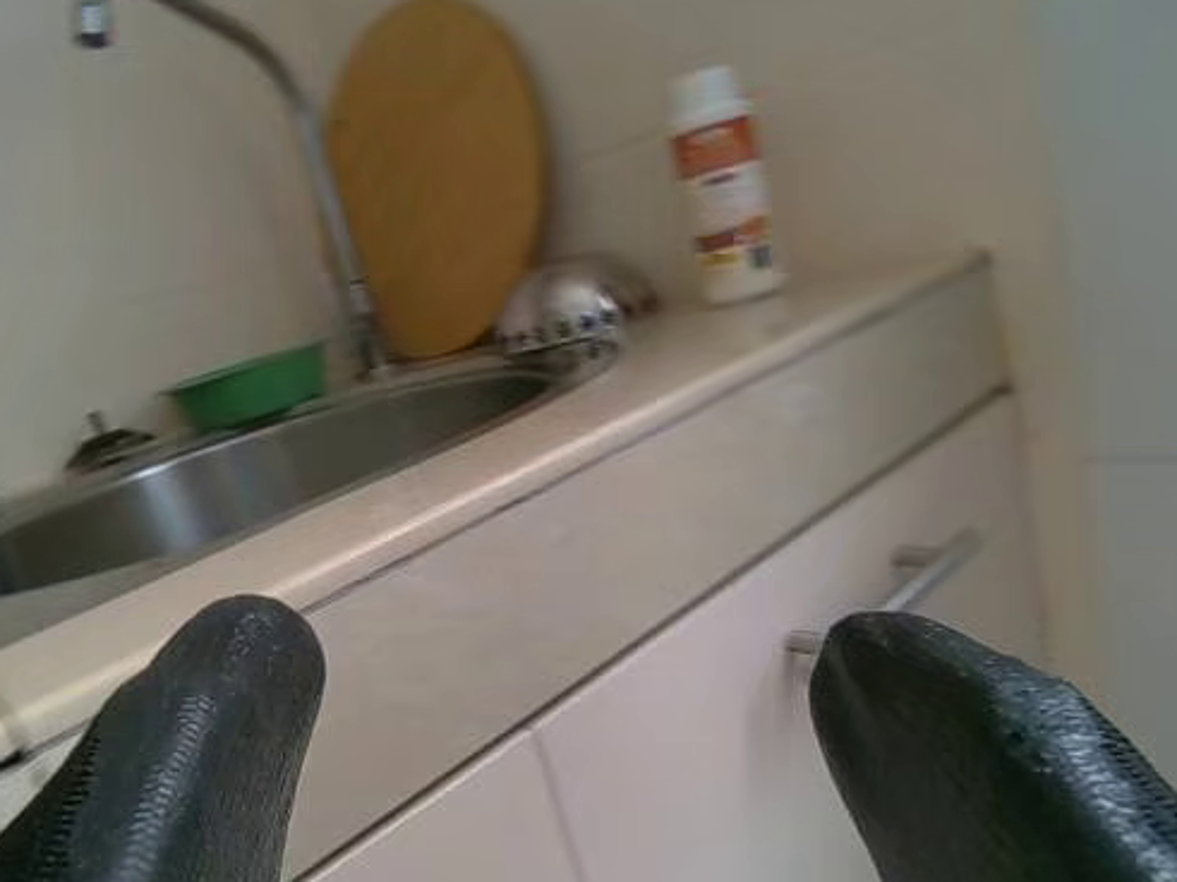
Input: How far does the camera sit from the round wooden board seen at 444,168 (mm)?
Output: Roughly 817 millimeters from the viewpoint.
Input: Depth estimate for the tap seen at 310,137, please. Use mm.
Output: Somewhere near 833 millimeters.
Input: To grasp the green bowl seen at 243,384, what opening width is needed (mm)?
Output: Something like 49 millimeters.
